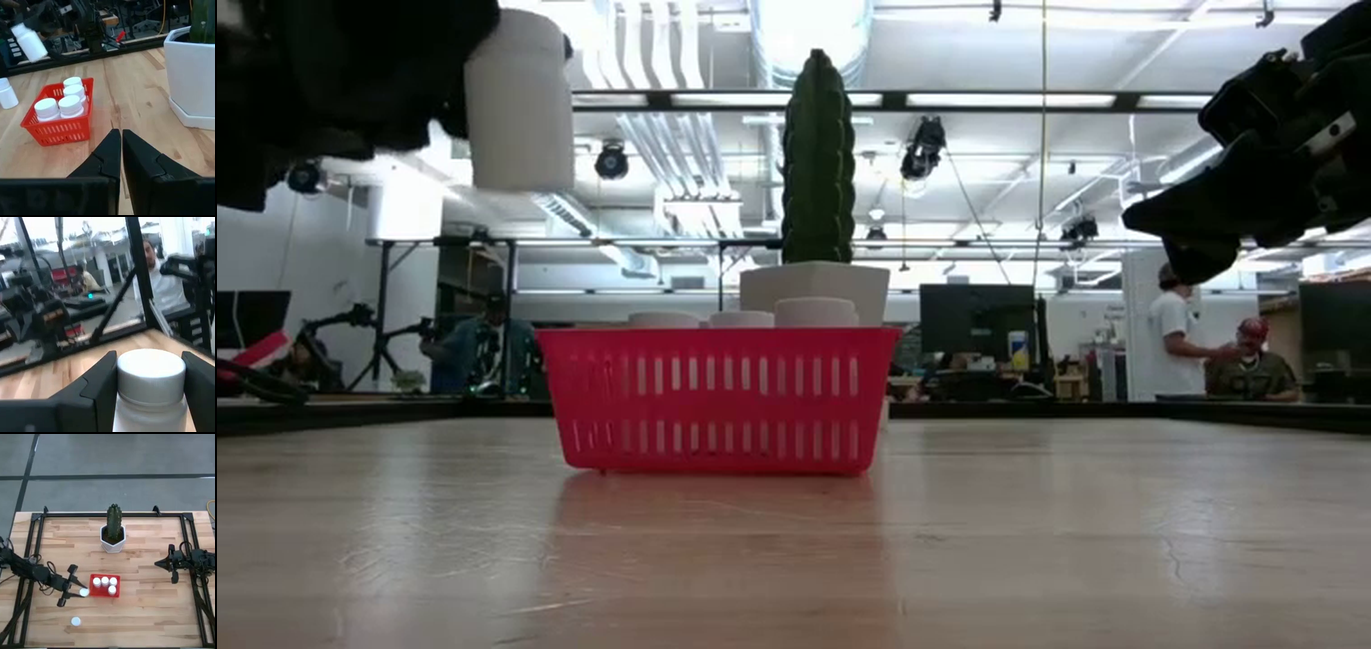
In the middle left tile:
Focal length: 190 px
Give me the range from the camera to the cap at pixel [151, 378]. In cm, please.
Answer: 8.0 centimeters.
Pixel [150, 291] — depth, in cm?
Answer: 61.5 centimeters.
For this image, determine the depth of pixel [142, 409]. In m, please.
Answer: 0.084 meters.
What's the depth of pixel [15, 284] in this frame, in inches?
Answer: 17.8 inches.
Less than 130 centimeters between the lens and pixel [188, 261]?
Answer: Yes.
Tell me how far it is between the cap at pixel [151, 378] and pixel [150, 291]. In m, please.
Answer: 0.564 meters.
